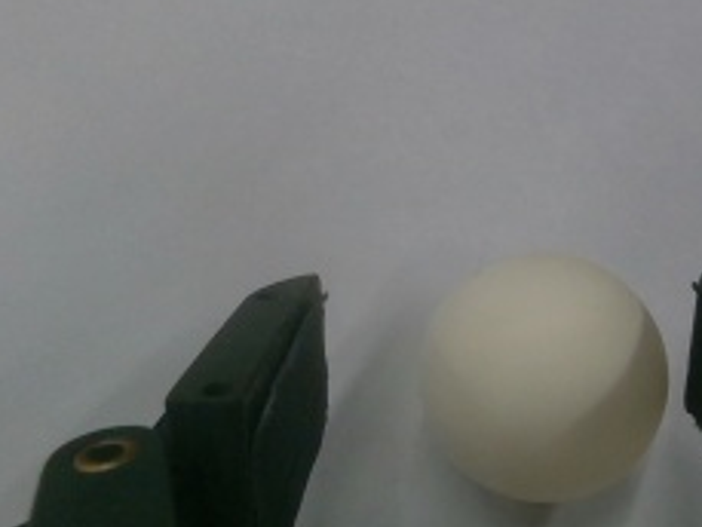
Q: Need the closer of the spot at pixel (636, 329) and the spot at pixel (102, 81) to the camera.
A: the spot at pixel (636, 329) B: the spot at pixel (102, 81)
A: A
Q: Tell me the distance from the viewpoint to the white ball seen at (544, 378).
A: 7.8 cm B: 16.1 cm
A: A
Q: What's the depth to the spot at pixel (593, 84)?
A: 40.1 cm B: 18.5 cm C: 3.9 cm D: 8.5 cm
A: B
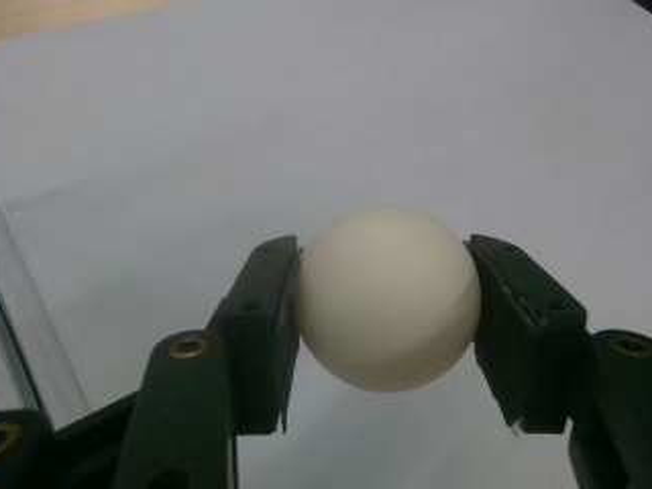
Q: Need the closer of the spot at pixel (593, 316) and the cream-white ball seen at (384, 298) to the camera.
A: the cream-white ball seen at (384, 298) B: the spot at pixel (593, 316)
A: A
Q: Tell me the distance from the viewpoint to the spot at pixel (396, 188).
A: 8.0 cm B: 14.3 cm C: 25.7 cm
A: C
Q: What's the depth to the spot at pixel (80, 102)?
A: 25.2 cm B: 35.3 cm
A: A
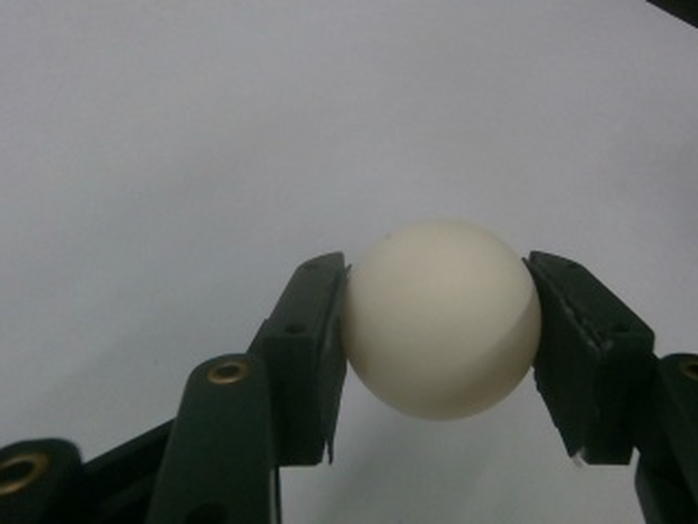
Q: Need the closer of the white table seen at (125, 140) and the white ball seen at (441, 319) to the camera.
A: the white ball B: the white table
A: A
Q: Tell me the distance from the viewpoint to the spot at pixel (624, 298).
A: 9.1 cm B: 19.8 cm
A: B
Q: What's the depth to the spot at pixel (208, 256)?
A: 9.9 cm B: 18.5 cm
A: B
